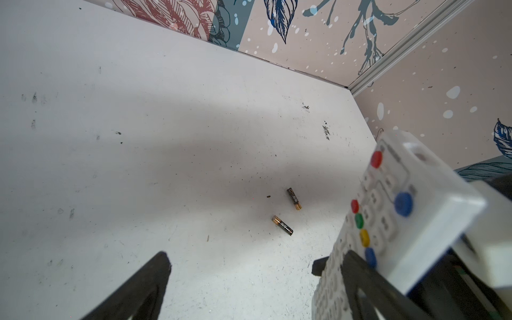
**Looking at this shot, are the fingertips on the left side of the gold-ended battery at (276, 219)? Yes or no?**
Yes.

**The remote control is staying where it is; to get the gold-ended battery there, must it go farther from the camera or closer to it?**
Closer.

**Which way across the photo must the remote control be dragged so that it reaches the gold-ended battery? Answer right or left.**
Left.

